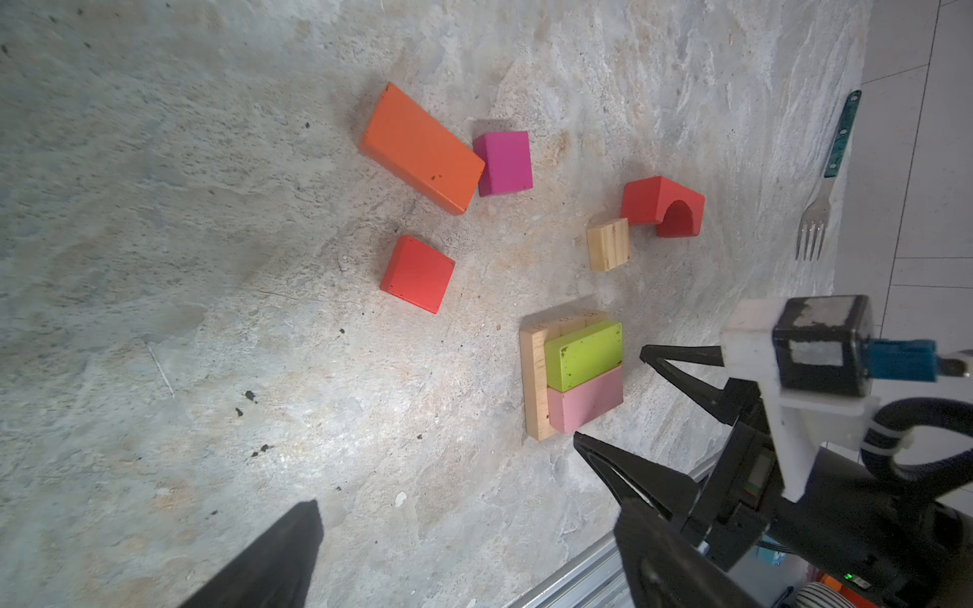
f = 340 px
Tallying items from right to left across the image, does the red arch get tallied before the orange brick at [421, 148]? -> Yes.
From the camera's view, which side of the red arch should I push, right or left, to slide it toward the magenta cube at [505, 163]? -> Right.
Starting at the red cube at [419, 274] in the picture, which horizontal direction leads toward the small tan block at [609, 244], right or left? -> Right.
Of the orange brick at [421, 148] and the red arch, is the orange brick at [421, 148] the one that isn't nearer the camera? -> No.
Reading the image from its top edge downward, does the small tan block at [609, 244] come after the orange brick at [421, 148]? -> Yes.
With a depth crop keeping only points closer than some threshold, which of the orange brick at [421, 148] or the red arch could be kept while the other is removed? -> The orange brick.
